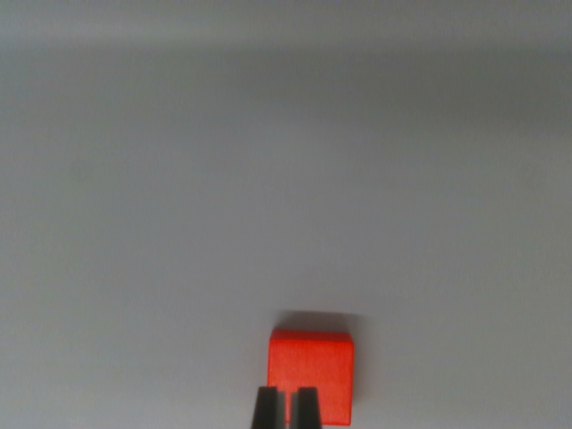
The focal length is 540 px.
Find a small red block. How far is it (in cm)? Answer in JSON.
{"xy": [305, 357], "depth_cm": 28.3}
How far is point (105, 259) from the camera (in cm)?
30.5
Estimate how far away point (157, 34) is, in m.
0.299
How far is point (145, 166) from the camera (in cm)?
30.3
